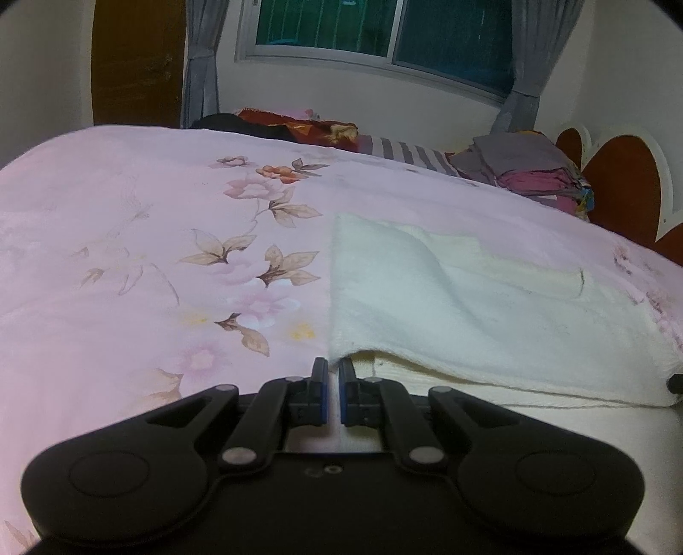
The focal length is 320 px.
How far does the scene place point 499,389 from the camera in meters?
0.160

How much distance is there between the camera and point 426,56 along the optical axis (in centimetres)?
142.3

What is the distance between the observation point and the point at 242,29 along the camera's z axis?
1.343m

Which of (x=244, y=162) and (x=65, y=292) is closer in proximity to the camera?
(x=65, y=292)

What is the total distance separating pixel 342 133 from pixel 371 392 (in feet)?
4.022

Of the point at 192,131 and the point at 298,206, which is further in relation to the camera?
the point at 192,131

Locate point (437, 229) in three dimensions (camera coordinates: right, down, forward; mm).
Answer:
(105, -60, 305)

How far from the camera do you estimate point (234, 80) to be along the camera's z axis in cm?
153.9

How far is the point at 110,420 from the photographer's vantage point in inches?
4.62

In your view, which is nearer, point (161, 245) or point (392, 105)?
point (161, 245)

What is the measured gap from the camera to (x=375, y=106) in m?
1.619

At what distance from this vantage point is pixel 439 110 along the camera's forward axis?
1.591m

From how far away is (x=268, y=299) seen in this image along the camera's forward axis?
0.202m

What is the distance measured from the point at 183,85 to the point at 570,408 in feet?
6.894

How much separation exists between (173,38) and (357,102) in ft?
4.178

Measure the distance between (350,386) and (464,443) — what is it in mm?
53

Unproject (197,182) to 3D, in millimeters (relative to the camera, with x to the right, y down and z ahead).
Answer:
(-144, -113, 302)

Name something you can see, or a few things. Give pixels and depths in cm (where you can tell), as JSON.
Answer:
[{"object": "white knitted garment", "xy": [470, 299], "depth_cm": 22.7}, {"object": "headboard", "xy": [619, 179]}, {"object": "pink floral bedspread", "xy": [128, 256], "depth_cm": 20.8}]
